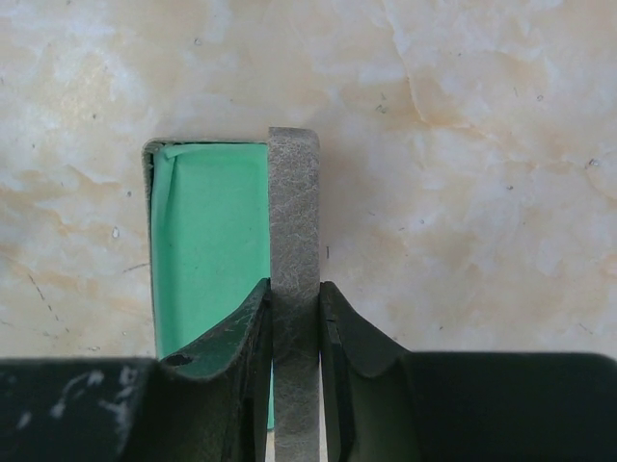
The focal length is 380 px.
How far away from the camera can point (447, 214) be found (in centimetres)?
21.4

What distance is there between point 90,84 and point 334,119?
0.125m

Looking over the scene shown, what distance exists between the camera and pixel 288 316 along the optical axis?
12.9 cm

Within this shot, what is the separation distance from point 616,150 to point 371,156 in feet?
0.471

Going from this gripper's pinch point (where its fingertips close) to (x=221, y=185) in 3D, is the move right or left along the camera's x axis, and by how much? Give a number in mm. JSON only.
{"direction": "left", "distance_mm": 42}

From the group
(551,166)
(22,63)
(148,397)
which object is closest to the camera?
(148,397)

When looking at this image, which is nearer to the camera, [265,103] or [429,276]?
[265,103]

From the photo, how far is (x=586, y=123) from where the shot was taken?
0.211 metres

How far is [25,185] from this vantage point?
0.195m

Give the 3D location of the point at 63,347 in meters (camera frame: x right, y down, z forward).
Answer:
(-0.139, 0.064, 0.211)

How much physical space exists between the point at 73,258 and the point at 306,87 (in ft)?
0.509

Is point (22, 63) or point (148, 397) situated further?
point (22, 63)

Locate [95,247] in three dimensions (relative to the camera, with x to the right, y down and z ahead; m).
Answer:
(-0.115, 0.007, 0.203)

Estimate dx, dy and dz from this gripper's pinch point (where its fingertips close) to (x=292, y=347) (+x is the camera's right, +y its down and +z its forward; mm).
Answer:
(-2, 19, -19)

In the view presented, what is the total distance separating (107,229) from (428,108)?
18.5cm

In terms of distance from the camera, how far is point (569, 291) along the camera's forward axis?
8.99 inches

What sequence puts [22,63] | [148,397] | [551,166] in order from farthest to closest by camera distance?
[551,166], [22,63], [148,397]

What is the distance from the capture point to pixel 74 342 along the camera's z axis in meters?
0.211

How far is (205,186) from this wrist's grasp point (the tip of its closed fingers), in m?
0.084

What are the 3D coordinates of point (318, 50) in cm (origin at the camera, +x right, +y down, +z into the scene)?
(0.5, -9.5, 19.4)

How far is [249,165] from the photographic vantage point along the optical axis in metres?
0.199

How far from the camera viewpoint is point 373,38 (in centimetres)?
19.5

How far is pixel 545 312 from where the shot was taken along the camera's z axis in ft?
0.753

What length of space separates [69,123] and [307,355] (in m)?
0.168

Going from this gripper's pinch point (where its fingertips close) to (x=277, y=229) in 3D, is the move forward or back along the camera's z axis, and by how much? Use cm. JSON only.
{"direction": "back", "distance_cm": 2.5}

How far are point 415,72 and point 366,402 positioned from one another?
19.2 cm
